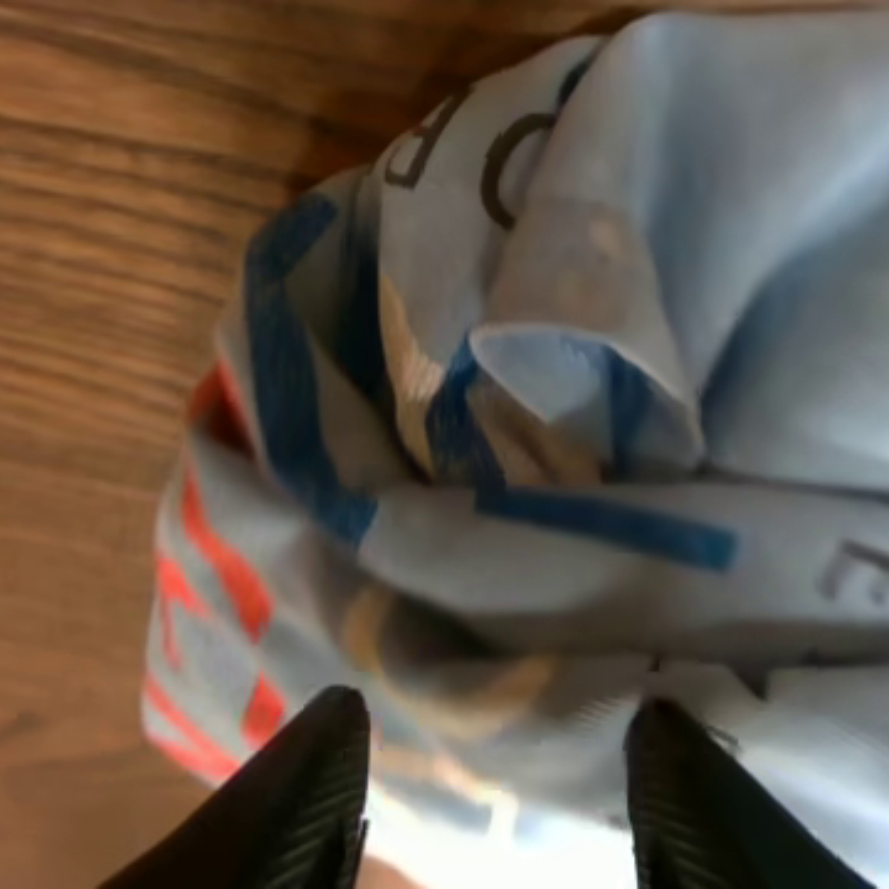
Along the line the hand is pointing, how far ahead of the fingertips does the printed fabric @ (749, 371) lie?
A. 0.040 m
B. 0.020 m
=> B. 0.020 m
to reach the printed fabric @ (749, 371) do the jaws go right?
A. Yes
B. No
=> A. Yes
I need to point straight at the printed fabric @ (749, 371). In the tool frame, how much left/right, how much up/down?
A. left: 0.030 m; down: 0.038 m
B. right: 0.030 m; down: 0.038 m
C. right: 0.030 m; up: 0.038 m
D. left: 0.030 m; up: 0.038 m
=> C. right: 0.030 m; up: 0.038 m
